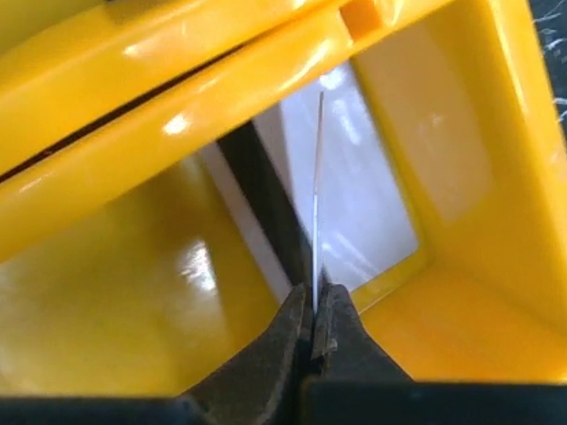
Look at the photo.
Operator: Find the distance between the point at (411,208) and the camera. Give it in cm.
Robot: 20.1 cm.
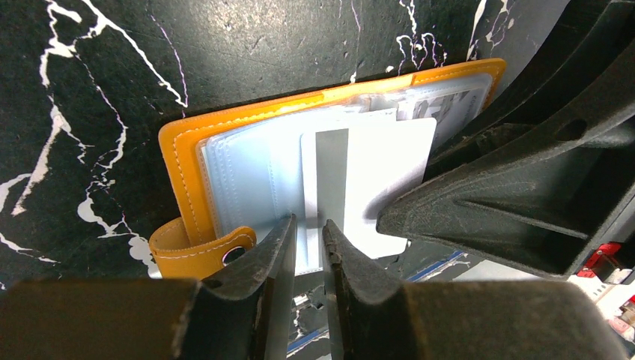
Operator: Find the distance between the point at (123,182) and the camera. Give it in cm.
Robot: 10.4 cm.
